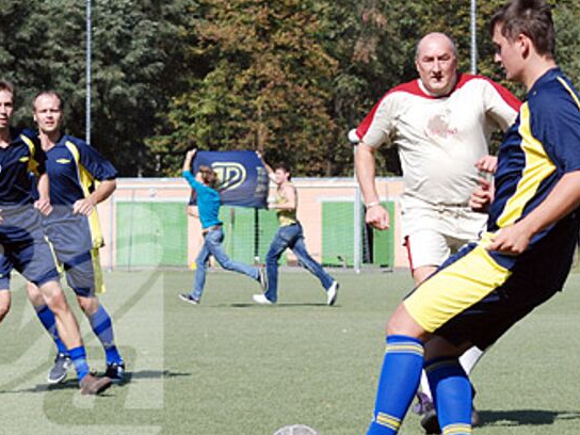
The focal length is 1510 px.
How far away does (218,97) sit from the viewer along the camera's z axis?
199ft

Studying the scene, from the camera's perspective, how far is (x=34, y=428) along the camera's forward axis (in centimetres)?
883

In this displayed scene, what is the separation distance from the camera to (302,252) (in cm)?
2282

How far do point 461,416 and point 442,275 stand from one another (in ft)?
2.17

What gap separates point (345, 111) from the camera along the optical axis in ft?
209

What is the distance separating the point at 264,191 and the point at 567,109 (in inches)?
1746

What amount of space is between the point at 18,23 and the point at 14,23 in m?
0.17

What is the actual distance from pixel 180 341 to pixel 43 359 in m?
2.48

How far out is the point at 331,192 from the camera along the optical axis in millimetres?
48068

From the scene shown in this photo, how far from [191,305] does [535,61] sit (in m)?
17.0

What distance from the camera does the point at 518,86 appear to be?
56.7 m

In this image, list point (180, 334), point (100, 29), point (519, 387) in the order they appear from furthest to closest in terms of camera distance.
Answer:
point (100, 29) → point (180, 334) → point (519, 387)

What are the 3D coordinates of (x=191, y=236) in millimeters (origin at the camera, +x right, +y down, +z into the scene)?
(-3143, 595, 48275)

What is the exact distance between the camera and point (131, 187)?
48.6 meters

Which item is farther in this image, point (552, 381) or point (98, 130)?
point (98, 130)

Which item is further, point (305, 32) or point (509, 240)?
point (305, 32)

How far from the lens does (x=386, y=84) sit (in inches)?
2501

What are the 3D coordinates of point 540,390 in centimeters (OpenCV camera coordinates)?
(182, 126, 1098)

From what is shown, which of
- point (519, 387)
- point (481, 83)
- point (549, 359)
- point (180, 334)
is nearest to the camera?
point (481, 83)

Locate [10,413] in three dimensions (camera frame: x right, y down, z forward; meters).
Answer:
(-1.77, 1.24, 9.60)

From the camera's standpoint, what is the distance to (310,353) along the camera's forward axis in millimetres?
14217

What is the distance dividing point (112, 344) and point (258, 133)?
48439 millimetres

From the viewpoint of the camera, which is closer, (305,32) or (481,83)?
(481,83)
